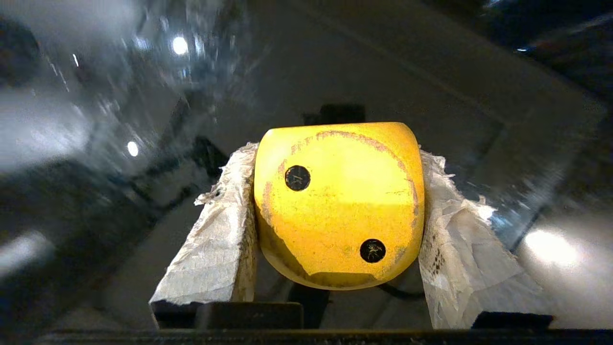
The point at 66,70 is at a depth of 19 cm.
